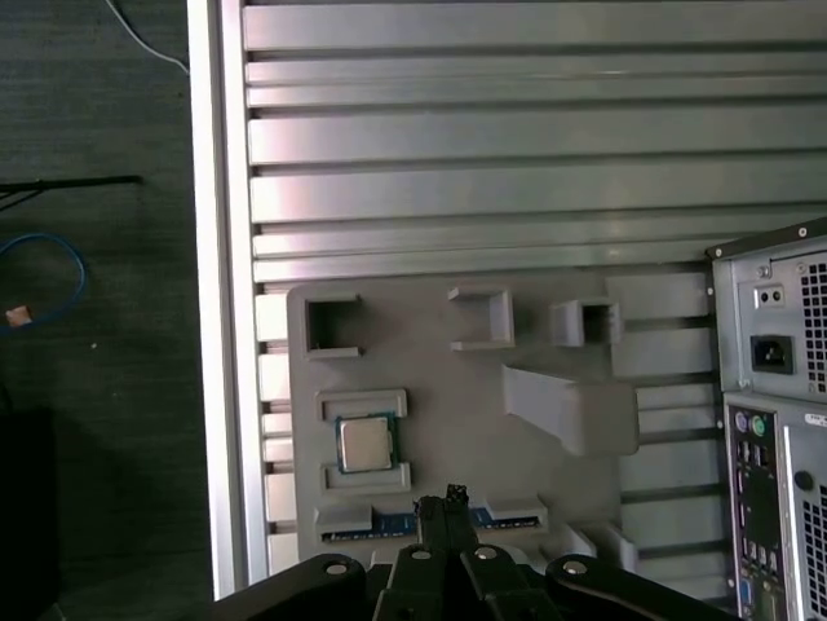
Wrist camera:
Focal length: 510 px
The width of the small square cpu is thirty-seven millimetres.
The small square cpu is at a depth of three hundred twenty-four millimetres.
